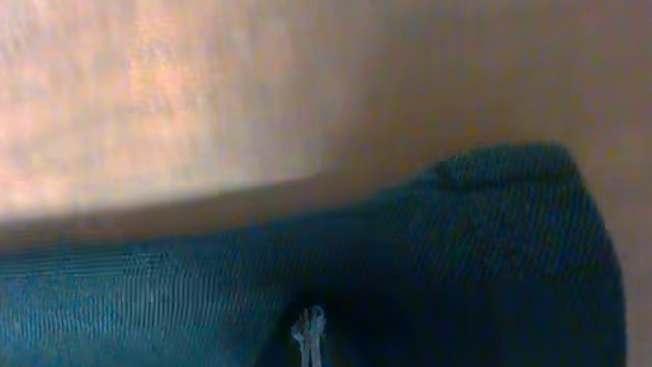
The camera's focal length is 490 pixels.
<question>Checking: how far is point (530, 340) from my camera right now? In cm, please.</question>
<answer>Depth: 9.2 centimeters.</answer>
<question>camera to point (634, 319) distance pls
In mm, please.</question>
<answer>Maybe 87 millimeters.</answer>
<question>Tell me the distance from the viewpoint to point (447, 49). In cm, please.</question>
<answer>The camera is 8.9 centimeters from point (447, 49).</answer>
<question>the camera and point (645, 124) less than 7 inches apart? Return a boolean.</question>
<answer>true</answer>
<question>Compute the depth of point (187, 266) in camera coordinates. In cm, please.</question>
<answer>Close to 10.3 centimeters.</answer>
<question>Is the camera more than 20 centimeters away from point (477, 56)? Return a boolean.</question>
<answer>false</answer>
